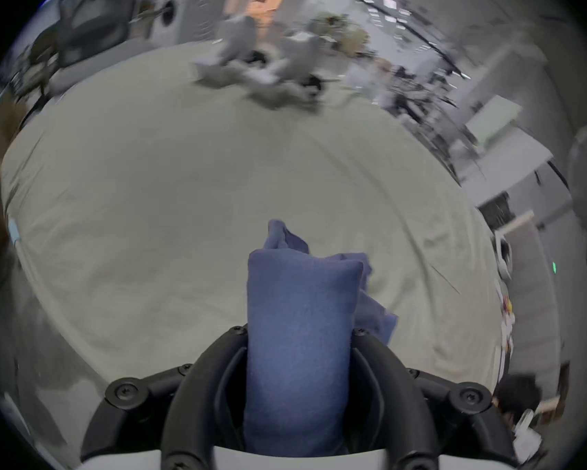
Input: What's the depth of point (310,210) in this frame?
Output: About 260 mm from the camera.
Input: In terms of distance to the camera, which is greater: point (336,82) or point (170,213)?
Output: Point (336,82) is further.
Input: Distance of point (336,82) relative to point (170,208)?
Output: About 801 mm.
